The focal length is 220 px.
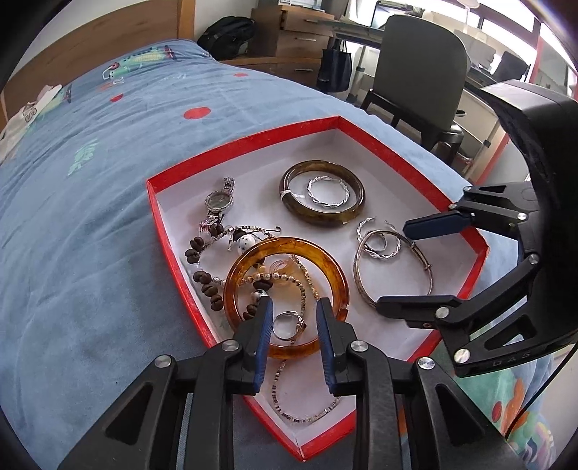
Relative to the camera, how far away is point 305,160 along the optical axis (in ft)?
0.71

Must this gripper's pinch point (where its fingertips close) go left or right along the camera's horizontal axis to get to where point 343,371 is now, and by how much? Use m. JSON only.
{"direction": "right", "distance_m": 0.017}

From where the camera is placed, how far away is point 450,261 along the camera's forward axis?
6.44 inches

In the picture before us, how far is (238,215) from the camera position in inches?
6.72

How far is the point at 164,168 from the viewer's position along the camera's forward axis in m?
0.19

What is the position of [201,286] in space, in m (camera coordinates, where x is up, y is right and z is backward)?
(-0.025, -0.059, -0.132)

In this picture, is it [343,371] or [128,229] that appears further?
[128,229]

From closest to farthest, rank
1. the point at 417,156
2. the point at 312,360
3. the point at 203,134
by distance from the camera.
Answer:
the point at 312,360
the point at 203,134
the point at 417,156

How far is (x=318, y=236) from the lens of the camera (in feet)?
0.55

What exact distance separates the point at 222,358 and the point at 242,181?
6.31 inches

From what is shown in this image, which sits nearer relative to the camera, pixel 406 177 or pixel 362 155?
pixel 406 177

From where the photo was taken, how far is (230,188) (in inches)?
7.20

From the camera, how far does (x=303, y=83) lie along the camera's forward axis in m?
1.36

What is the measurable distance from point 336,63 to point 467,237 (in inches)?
60.70

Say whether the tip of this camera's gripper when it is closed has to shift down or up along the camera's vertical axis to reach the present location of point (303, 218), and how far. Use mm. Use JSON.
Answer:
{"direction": "up", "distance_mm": 57}

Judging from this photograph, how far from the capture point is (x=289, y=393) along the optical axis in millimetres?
105

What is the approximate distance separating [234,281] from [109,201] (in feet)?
0.52

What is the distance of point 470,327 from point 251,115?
32.7 cm

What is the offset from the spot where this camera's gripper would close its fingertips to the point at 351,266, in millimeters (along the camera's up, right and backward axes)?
(20, 42, -25)

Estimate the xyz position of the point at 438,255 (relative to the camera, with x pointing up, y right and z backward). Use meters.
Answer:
(-0.008, 0.128, -0.167)

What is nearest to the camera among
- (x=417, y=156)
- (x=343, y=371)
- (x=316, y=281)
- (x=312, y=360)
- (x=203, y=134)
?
(x=343, y=371)

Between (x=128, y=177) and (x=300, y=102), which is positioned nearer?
(x=128, y=177)

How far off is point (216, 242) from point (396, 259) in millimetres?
138

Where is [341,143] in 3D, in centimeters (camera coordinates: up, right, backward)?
(11.5, 5.3, -22.6)

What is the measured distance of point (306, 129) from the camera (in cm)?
20.2

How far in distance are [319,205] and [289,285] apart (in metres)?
0.08

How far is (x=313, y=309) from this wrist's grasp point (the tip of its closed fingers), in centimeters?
1.4
